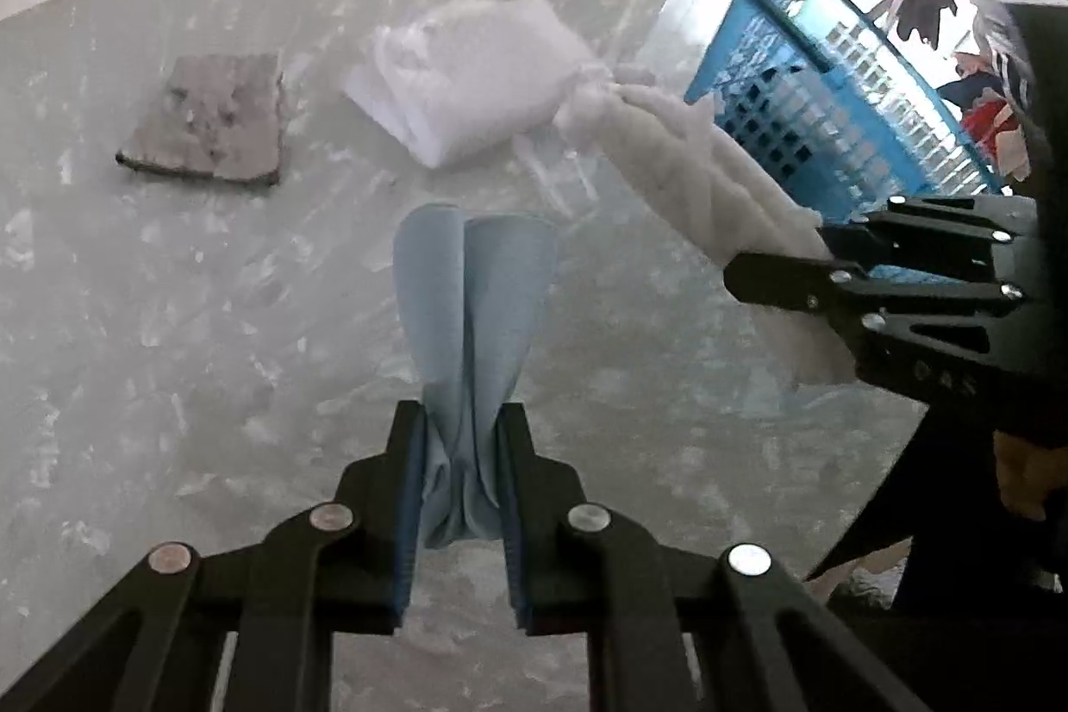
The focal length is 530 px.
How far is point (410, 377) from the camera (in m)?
0.214
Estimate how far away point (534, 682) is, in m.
0.165
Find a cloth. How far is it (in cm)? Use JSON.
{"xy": [471, 281], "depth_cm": 11.7}
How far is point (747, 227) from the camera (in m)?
0.150
